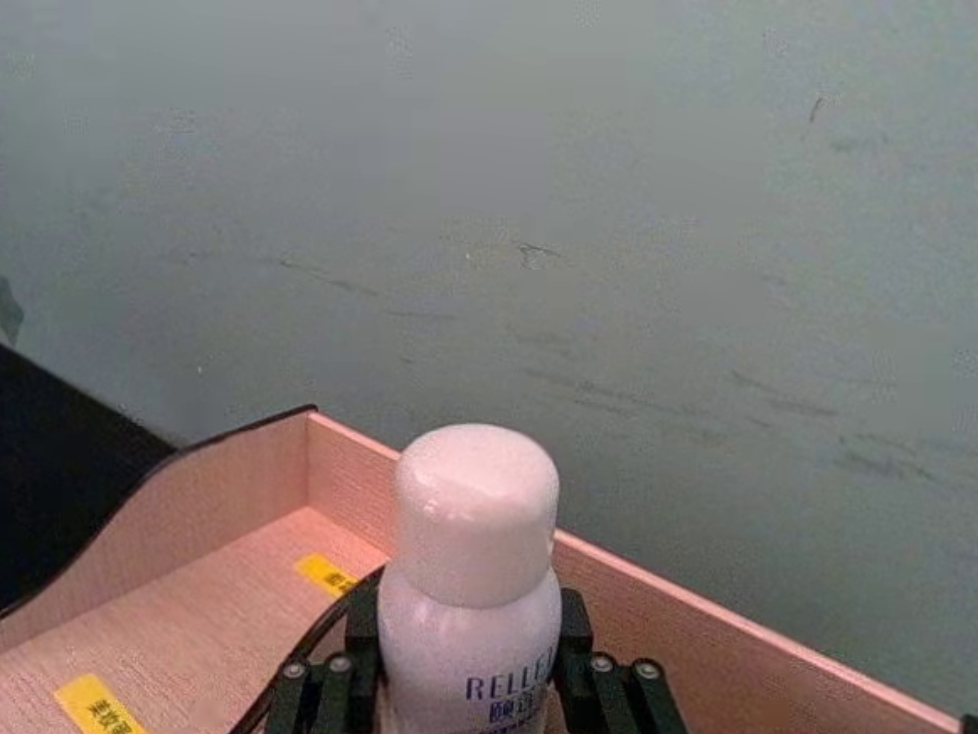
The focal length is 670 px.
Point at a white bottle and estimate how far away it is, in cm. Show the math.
Pixel: (470, 610)
Edge pixels: (379, 592), (557, 589)
Size in the image = sqrt((557 - 379)^2 + (592 - 589)^2) = 178 px
Physical size ≈ 3.8 cm
Distance = focal length * physical size / size in the image = 670 * 3.8 / 178 = 14.3 cm
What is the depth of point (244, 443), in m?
0.30
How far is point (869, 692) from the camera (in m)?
0.19
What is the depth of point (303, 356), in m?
0.44
